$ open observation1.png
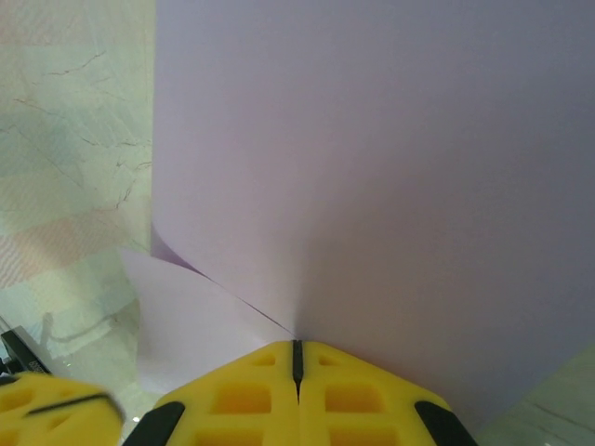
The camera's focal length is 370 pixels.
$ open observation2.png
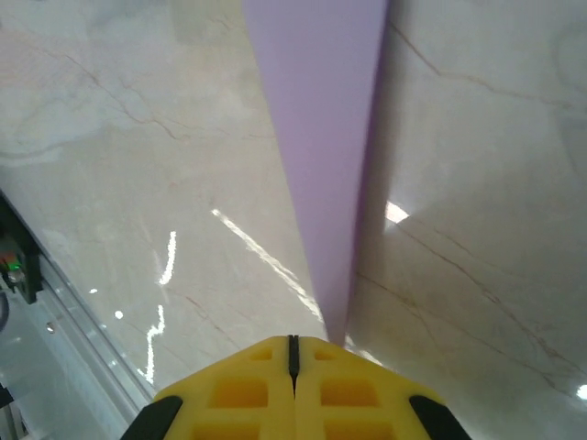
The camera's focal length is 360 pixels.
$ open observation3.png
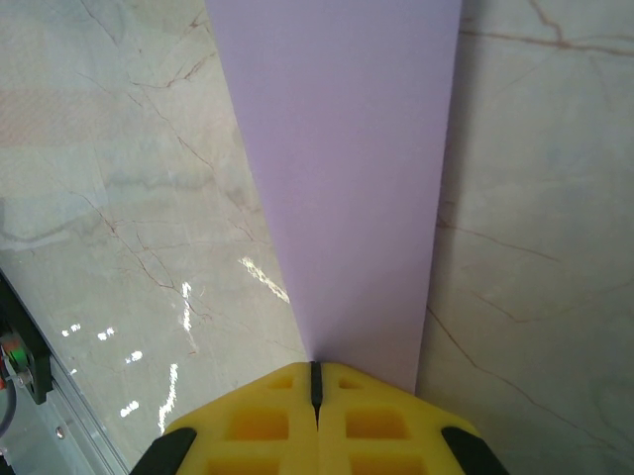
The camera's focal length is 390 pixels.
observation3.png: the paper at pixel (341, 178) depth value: 71 millimeters
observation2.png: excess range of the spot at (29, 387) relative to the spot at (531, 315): 412 millimeters
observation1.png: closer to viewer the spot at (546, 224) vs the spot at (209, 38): The spot at (546, 224)
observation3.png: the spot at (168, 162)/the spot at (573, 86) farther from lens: The spot at (168, 162)
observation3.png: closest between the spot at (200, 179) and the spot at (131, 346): The spot at (200, 179)
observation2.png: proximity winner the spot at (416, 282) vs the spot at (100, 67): The spot at (416, 282)
